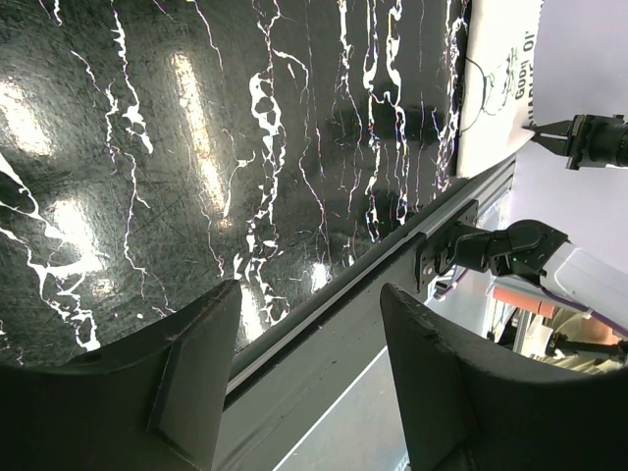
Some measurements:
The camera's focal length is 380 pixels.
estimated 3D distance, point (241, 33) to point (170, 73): 57 millimetres
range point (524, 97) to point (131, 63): 585 millimetres
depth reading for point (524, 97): 585 millimetres
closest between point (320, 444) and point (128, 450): point (128, 450)
